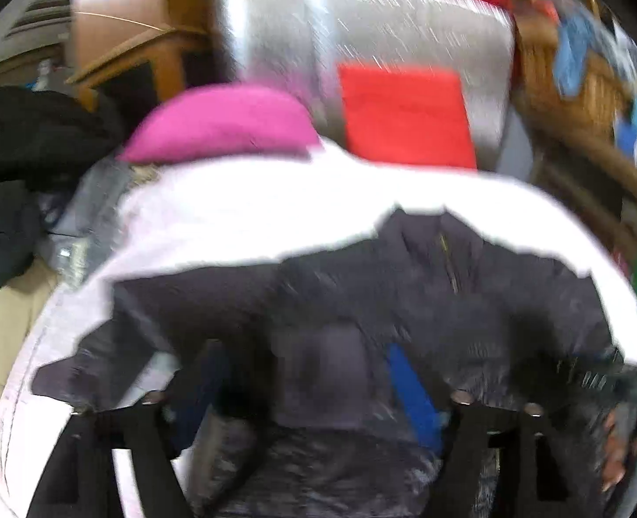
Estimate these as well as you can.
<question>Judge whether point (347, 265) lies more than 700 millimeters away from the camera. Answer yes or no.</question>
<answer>no</answer>
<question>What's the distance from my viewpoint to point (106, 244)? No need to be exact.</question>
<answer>around 42 centimeters</answer>
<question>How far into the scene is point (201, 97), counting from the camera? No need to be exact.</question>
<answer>around 47 centimeters</answer>
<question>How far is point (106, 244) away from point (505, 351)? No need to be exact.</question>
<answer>around 67 centimeters</answer>
